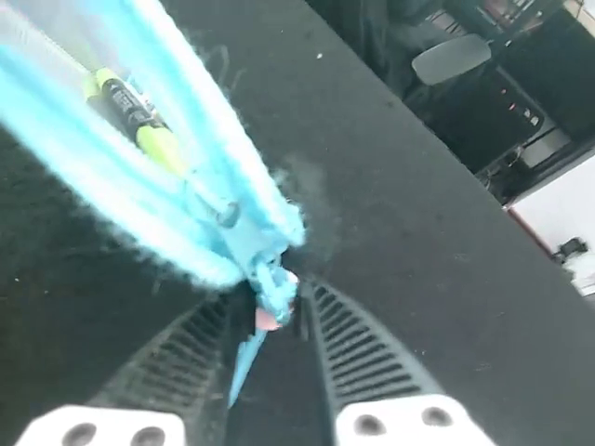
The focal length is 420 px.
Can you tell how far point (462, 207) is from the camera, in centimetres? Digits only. 36.0
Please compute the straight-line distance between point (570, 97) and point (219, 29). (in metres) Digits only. 1.246
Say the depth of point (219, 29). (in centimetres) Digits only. 34.5
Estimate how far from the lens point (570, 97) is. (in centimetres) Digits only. 122.1
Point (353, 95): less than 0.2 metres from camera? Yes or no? no
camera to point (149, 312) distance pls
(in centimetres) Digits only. 21.7
